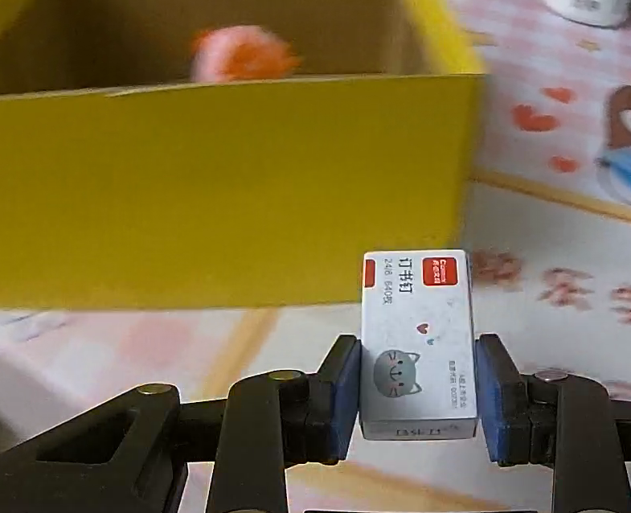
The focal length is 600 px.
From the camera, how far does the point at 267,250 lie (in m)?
0.249

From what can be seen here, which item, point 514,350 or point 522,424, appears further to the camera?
point 514,350

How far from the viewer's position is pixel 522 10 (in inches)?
20.41

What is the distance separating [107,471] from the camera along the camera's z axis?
74mm

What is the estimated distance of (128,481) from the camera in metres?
0.073

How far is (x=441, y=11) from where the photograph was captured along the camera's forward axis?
0.770 feet

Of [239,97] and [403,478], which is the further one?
[403,478]

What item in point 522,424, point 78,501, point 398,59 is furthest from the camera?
point 398,59

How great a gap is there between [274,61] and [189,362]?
0.171 m

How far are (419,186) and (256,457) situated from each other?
16.4 cm

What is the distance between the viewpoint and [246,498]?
71 mm

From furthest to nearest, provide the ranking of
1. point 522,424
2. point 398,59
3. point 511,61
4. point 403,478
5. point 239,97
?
point 511,61
point 398,59
point 403,478
point 239,97
point 522,424

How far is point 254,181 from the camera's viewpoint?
22.1 centimetres

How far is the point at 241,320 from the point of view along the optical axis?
0.272 metres

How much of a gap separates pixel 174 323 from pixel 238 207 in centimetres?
7.3

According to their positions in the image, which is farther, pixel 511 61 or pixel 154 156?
pixel 511 61

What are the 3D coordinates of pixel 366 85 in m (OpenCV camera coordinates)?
(0.016, -0.056, 0.193)

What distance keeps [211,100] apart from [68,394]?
144 mm

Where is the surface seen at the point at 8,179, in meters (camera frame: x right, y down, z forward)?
(-0.124, -0.027, 0.216)

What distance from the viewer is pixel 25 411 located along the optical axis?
252 mm

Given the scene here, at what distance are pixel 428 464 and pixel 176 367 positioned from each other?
0.371 ft

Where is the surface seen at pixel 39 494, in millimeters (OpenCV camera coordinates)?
(-37, 31, 68)
